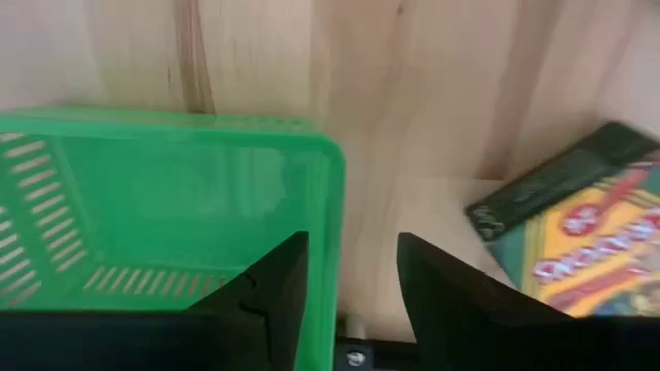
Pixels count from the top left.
Q: how far forward must the claw go to be level with the basket at (155, 197)
Give it in mm.
A: 59
Q: Is the gripper more to the left than the basket at (155, 197) is?
A: no
